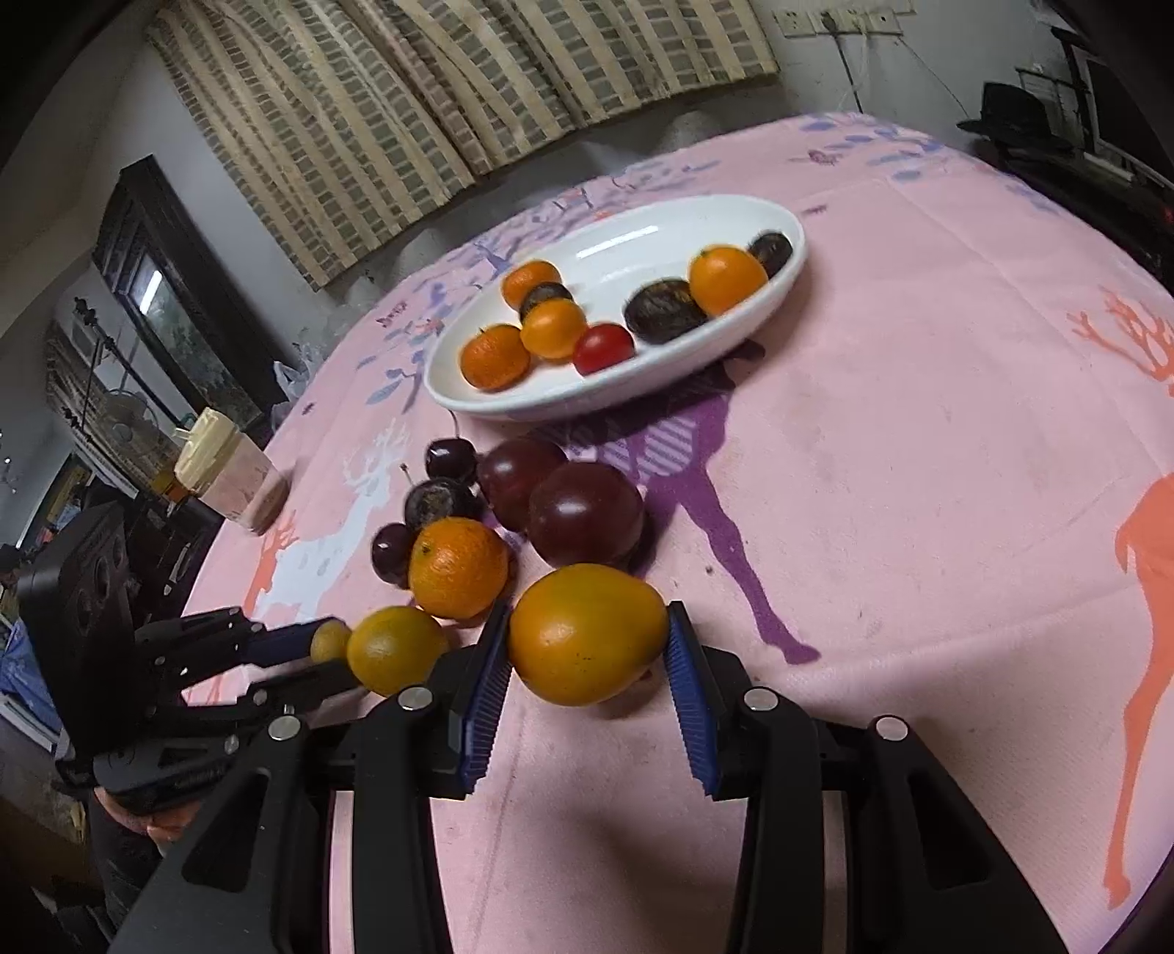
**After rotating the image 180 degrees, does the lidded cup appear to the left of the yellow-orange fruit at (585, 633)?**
No

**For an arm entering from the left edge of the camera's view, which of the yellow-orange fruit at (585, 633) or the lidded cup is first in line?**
The lidded cup

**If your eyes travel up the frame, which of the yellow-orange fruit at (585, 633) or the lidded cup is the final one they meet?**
The lidded cup

